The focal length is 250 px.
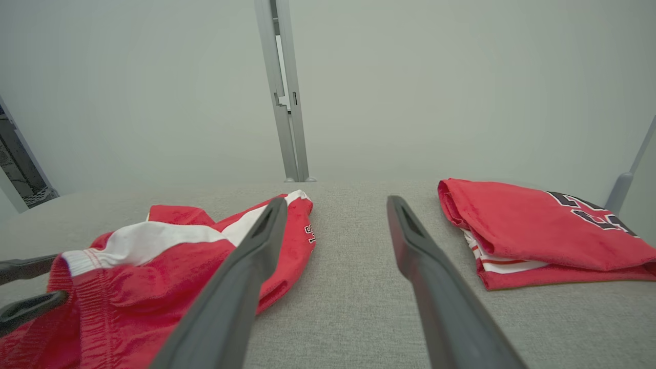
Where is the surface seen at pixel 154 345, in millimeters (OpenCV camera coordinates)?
(-129, 120, 181)

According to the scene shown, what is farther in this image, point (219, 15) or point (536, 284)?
point (219, 15)

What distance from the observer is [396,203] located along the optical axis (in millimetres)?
101

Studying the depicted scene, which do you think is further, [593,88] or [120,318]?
[593,88]

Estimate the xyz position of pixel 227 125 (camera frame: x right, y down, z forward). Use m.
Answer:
(-0.308, -0.178, 0.771)

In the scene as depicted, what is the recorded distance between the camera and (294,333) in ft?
0.719

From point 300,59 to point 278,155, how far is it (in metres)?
0.288

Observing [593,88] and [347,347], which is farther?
[593,88]

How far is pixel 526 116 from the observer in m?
0.659

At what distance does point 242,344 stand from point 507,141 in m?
0.835

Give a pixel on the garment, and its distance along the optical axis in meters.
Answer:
(153, 277), 0.198 meters

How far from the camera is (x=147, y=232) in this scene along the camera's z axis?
0.687 ft

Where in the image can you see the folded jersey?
(533, 230)

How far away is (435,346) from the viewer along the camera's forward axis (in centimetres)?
6.2

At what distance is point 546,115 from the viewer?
0.649m

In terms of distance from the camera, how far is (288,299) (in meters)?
0.249

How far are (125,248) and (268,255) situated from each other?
0.604ft

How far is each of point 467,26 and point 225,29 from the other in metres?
0.600

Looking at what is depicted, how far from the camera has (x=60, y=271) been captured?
171 millimetres
